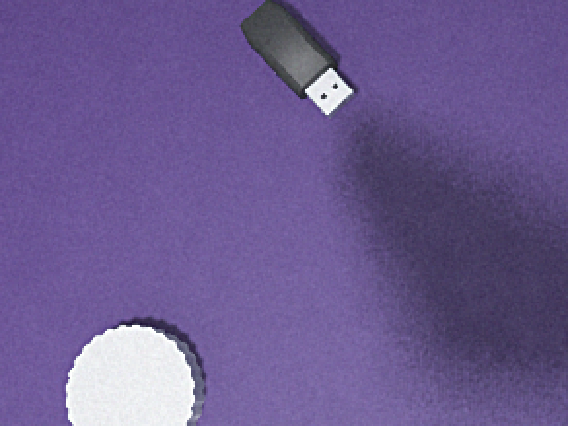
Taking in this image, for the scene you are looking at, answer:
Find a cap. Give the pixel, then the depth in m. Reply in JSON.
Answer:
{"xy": [135, 393], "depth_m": 0.298}

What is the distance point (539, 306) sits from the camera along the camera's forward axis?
0.285m

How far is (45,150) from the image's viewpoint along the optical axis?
0.335 meters

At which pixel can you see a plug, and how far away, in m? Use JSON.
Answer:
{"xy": [296, 57], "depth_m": 0.308}

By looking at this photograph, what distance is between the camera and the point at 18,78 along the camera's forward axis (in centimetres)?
34.3

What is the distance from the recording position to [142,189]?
32.3 cm

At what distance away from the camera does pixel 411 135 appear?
0.999ft

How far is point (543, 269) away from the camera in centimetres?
28.7

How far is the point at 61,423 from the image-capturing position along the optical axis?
0.315 meters

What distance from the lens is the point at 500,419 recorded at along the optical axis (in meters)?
0.282
